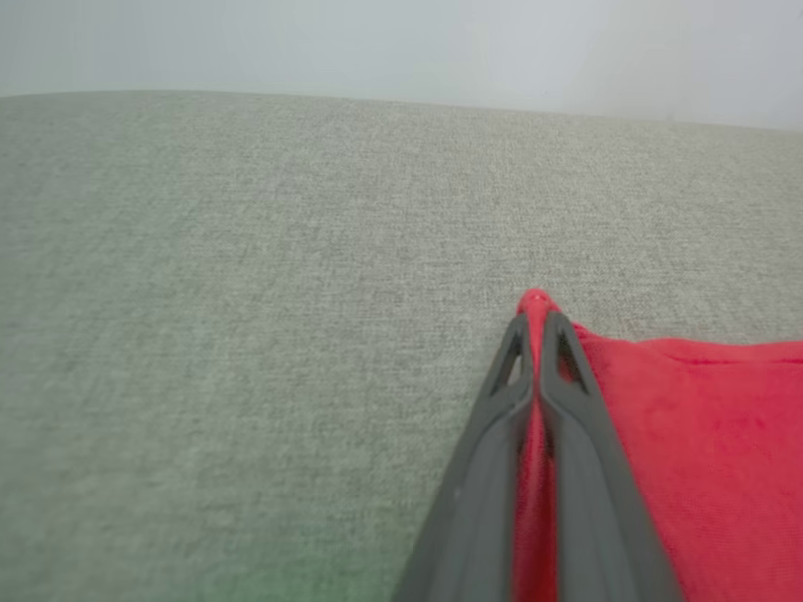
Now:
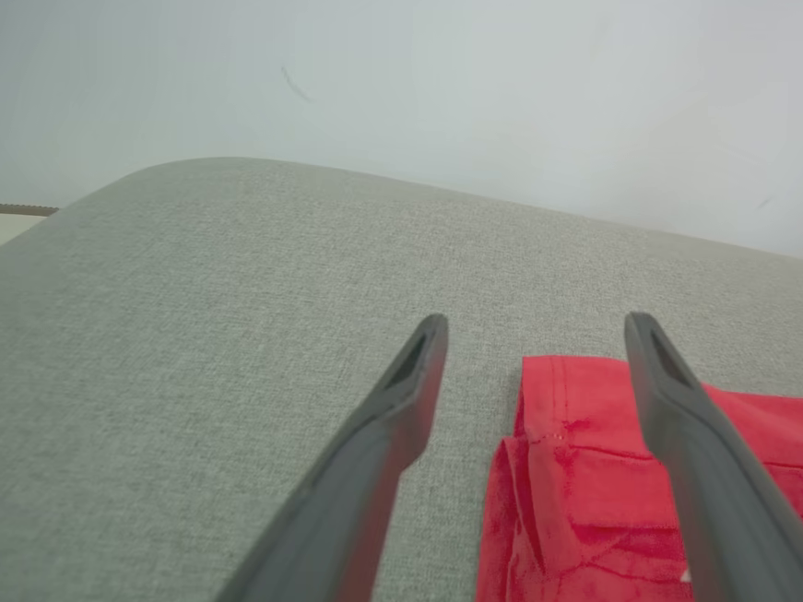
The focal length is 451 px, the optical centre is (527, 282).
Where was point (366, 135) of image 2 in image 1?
[218, 31]
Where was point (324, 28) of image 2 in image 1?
out of view
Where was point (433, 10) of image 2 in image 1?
out of view
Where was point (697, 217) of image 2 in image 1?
[721, 95]
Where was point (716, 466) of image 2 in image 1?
on the gripper
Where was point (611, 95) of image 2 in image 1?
out of view
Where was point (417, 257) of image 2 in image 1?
[236, 263]
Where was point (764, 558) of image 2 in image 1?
on the gripper
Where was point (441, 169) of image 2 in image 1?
[345, 68]
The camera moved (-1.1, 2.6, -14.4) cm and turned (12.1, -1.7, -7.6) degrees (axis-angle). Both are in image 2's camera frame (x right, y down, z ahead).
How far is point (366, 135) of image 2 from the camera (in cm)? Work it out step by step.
Match in image 1: (218, 31)
Lens distortion: too large to triangulate
Estimated depth ≈ 49.6 cm
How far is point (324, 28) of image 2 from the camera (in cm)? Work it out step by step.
Match in image 1: out of view, so can't triangulate
Estimated depth ≈ 43.8 cm
